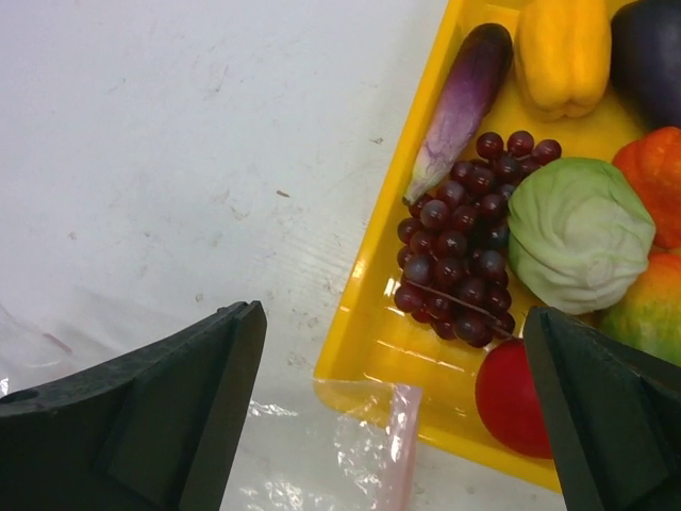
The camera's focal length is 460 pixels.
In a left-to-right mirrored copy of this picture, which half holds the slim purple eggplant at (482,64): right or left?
Left.
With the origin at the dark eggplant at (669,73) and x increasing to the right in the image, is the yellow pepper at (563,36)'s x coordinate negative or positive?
Negative.
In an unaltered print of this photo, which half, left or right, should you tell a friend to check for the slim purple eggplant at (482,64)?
Right.
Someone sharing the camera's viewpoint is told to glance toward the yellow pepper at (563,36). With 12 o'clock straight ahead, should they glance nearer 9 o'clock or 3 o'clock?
3 o'clock.
